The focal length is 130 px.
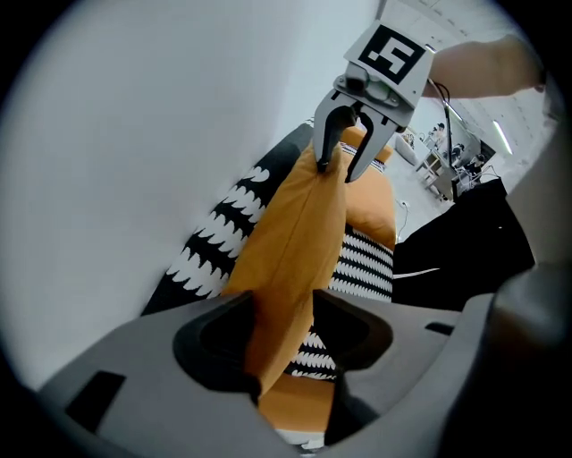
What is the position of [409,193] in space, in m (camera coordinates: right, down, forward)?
(2.154, -0.577, 1.817)

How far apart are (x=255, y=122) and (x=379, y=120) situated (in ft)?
0.614

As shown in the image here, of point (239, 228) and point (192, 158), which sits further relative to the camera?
point (239, 228)

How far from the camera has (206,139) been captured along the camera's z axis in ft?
0.407

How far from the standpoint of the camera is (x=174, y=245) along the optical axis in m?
0.149

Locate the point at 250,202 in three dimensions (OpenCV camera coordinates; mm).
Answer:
(-59, -42, 225)

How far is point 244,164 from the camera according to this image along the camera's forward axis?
0.766 ft

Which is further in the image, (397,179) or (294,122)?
(397,179)

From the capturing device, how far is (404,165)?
2.373 m

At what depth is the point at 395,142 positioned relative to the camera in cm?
272.3

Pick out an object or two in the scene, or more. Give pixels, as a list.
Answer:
- orange cushion (295, 241)

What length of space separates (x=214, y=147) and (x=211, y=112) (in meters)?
0.043

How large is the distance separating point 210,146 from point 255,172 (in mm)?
122

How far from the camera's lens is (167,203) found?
4.55 inches

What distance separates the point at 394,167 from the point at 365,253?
277.6 centimetres

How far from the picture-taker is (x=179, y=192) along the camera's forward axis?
126 millimetres

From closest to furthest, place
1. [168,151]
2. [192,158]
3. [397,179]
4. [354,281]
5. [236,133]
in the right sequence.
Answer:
[168,151] < [192,158] < [236,133] < [354,281] < [397,179]

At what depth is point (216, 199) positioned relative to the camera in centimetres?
20.5
